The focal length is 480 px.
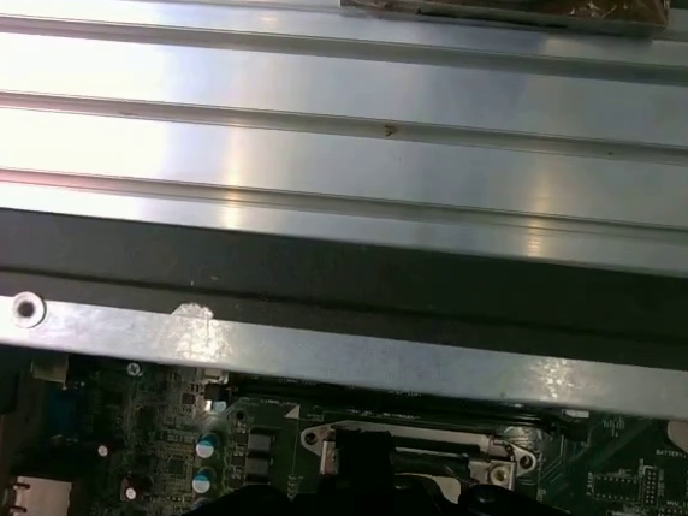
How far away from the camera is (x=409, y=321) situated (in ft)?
0.208

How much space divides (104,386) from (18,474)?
1.78 inches

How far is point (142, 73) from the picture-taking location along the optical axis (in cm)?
23.5

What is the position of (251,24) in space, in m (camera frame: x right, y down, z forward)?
(-0.047, -0.118, 0.242)

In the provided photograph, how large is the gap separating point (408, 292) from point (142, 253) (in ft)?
0.120

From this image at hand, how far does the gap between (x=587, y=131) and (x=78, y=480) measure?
11.09 inches

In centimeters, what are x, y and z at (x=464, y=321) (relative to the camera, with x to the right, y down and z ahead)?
(1.6, 0.9, 6.3)

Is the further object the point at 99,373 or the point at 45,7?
the point at 45,7

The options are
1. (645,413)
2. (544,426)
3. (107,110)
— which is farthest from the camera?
(107,110)

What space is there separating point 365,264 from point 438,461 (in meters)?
0.171

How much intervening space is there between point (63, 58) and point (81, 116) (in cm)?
3.1

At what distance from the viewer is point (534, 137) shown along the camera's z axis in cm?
24.1

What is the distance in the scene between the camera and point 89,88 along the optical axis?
0.768 feet

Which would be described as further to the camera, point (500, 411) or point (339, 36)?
point (339, 36)

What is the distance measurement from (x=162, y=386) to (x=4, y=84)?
171 millimetres

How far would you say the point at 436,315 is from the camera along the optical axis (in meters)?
0.063

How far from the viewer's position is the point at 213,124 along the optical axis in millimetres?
240

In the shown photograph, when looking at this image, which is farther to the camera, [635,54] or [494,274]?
[635,54]

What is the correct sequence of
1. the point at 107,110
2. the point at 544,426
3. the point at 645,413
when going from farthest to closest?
the point at 107,110
the point at 544,426
the point at 645,413

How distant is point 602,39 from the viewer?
0.804 ft

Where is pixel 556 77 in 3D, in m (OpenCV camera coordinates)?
(0.107, -0.091, 0.242)

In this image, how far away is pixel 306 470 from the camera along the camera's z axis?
209mm

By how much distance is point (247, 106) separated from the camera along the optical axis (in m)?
0.237
